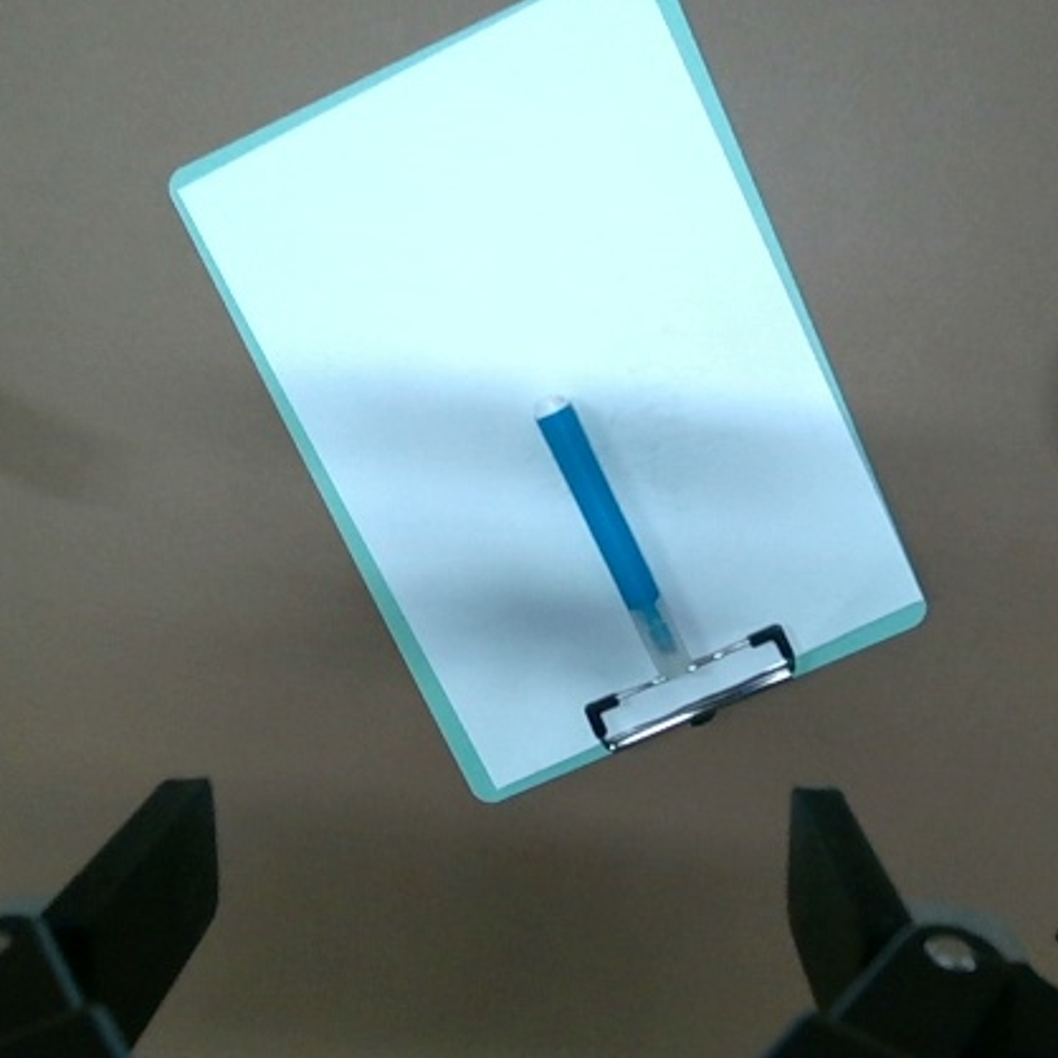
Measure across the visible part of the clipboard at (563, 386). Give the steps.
Physical span ~ 22.2 cm
Edge pixels: (325, 500), (791, 278)
Span in the image = sqrt((791 - 325)**2 + (500 - 278)**2) = 516 px
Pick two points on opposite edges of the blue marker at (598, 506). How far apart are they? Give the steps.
Physical span ~ 13.4 cm
Edge pixels: (547, 399), (678, 671)
Span in the image = sqrt((678 - 547)**2 + (671 - 399)**2) = 302 px
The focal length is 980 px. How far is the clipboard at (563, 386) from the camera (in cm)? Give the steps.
Depth = focal length * physical span / span in the image = 980 * 22.2 / 516 = 42.2 cm
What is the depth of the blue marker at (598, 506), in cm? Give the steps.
Depth = focal length * physical span / span in the image = 980 * 13.4 / 302 = 43.5 cm
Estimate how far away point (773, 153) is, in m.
0.404
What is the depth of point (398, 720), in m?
0.448
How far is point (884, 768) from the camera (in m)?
0.448
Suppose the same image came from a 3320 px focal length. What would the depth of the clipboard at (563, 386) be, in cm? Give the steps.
Depth = focal length * physical span / span in the image = 3320 * 22.2 / 516 = 142.8 cm
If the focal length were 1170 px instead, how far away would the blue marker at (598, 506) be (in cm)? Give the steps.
Depth = focal length * physical span / span in the image = 1170 * 13.4 / 302 = 51.9 cm
